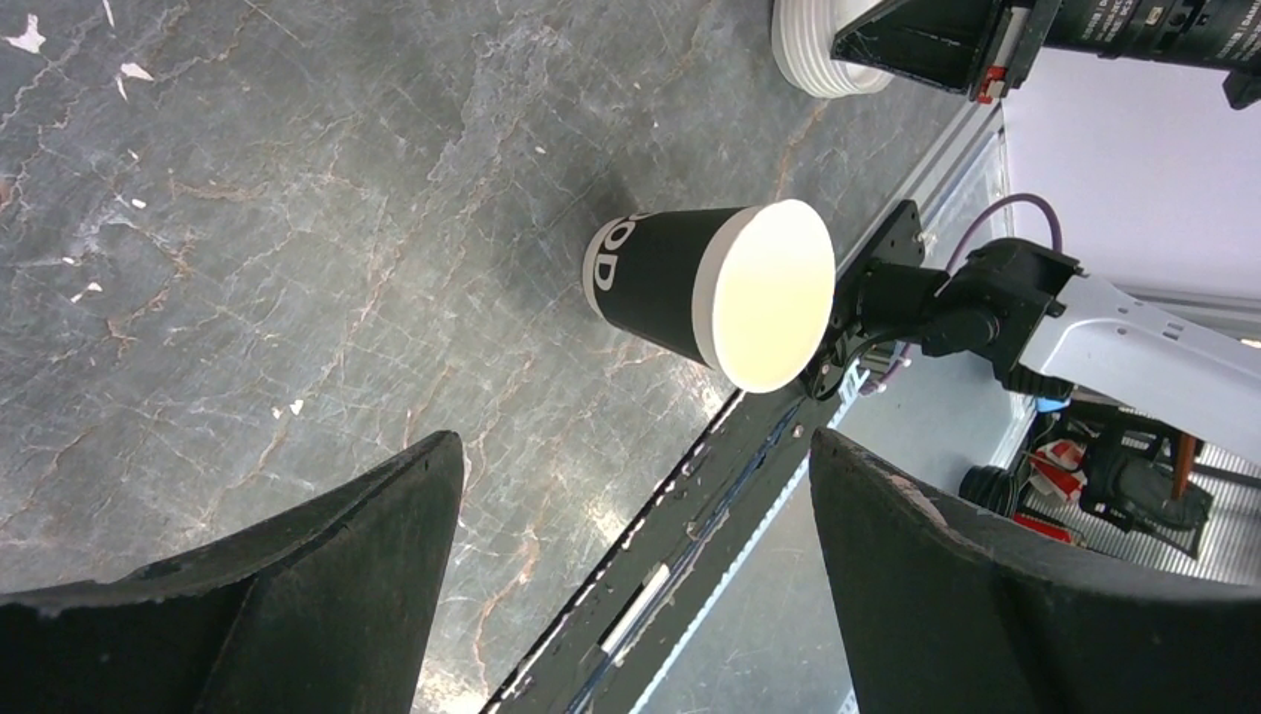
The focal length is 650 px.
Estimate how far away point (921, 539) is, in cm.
8.8
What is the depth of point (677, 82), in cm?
36.8
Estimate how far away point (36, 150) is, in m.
0.198
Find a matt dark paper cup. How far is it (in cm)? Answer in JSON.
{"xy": [711, 281], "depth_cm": 26.5}
